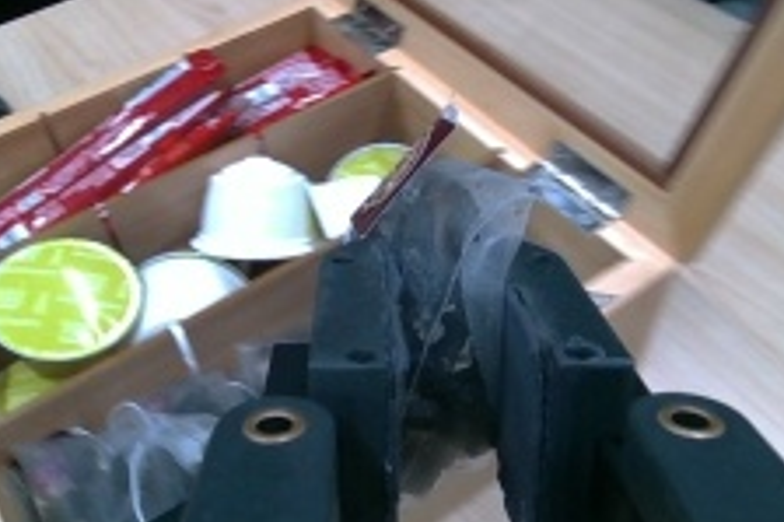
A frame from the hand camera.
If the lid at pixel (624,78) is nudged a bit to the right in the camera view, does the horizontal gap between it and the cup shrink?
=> no
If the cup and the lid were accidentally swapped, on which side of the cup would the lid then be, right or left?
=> left
